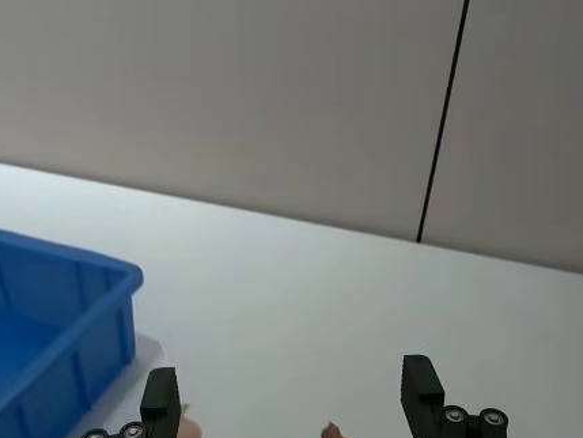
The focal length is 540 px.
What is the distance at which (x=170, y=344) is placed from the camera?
0.40 m

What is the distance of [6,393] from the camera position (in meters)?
0.26

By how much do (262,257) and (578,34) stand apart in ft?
1.06

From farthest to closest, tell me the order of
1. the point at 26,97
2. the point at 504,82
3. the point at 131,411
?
1. the point at 26,97
2. the point at 504,82
3. the point at 131,411

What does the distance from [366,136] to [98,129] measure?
0.31m

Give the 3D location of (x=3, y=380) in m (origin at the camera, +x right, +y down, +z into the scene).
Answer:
(-0.196, 0.110, 0.352)

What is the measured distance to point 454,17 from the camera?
1.508ft

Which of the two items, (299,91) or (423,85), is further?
(299,91)

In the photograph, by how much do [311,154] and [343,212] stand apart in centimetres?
7.1

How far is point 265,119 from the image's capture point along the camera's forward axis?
0.55 m

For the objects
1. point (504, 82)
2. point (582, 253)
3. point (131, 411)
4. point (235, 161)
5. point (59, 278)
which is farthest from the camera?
point (235, 161)

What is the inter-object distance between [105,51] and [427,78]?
33.6 cm

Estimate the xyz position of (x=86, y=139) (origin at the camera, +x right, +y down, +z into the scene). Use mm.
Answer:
(-244, -94, 630)

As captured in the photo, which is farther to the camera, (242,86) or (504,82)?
(242,86)

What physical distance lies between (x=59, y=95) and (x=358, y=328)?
0.44 m

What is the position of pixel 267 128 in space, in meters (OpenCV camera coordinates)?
(-0.026, -0.093, 0.557)

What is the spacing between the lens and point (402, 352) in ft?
1.33

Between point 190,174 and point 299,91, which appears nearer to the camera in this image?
point 299,91

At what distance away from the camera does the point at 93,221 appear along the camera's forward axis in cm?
55.9

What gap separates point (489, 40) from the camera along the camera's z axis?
45.9 centimetres

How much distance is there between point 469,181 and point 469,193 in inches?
0.50

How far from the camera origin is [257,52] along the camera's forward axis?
1.721 ft

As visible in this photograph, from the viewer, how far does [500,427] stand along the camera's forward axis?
0.458 feet
